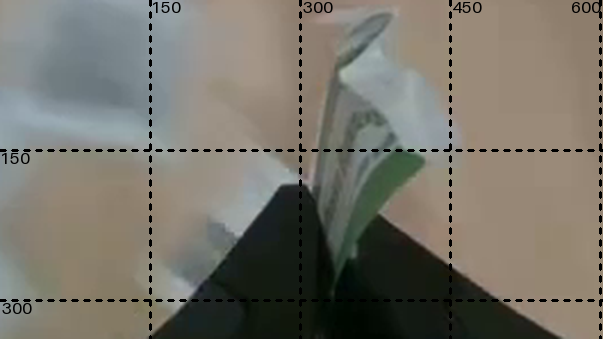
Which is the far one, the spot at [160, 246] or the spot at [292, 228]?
spot at [160, 246]
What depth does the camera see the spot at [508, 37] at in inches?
10
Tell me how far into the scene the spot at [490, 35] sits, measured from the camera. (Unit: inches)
10
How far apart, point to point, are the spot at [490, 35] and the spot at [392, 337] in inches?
8
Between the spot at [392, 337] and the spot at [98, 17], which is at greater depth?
spot at [98, 17]
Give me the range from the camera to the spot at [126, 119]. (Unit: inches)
9
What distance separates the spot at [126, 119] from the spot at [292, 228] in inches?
6
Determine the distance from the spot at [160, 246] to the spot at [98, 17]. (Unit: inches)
3
